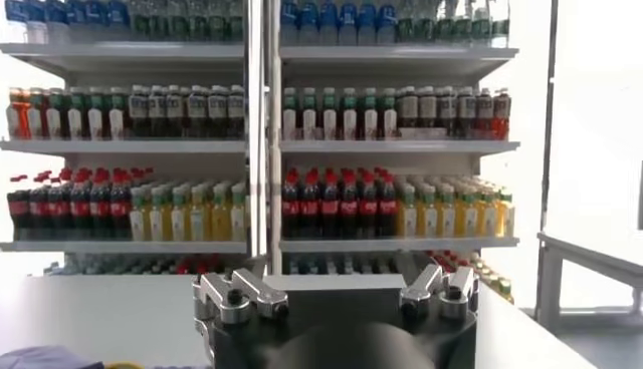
<question>Give me the depth of point (378, 142). (in feet) Leave out the unit.</question>
<answer>3.9</answer>
<question>What distance separates point (331, 66) from the camera in feet? Leave out the unit.</question>
<answer>4.3</answer>
<question>Tell me how far into the scene point (419, 18) sits, measured from the camera. (in feet) Leave out the unit.</question>
<answer>4.1</answer>
